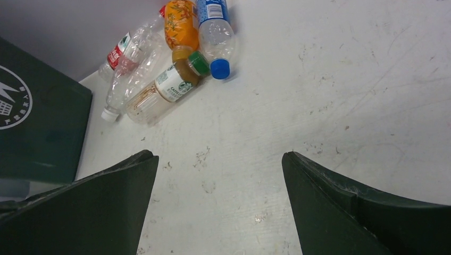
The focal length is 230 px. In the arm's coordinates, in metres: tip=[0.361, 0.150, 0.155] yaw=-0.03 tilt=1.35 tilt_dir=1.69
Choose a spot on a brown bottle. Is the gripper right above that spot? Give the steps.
Brown bottle: pixel (165, 87)
Going straight down, the gripper lands at: (290, 189)
Error right in the picture ≈ -0.177 m
Error up in the picture ≈ 0.177 m
Picture right, in the arm's axes = (cos(yaw), sin(yaw)) = (cos(-0.03), sin(-0.03)) = (1.000, -0.030)
Picture up, in the arm's axes = (-sin(yaw), cos(yaw)) = (0.030, 1.000)
Move = error right × picture right + error up × picture up = -0.177 × (1.000, -0.030) + 0.177 × (0.030, 1.000) = (-0.172, 0.182) m
Goal = tip + move = (0.361, 0.150) + (-0.172, 0.182) = (0.189, 0.332) m
Length of the move = √((-0.172)² + 0.182²) = 0.250 m
Lined up (within 0.02 m)? 0.250 ≥ 0.02, so no
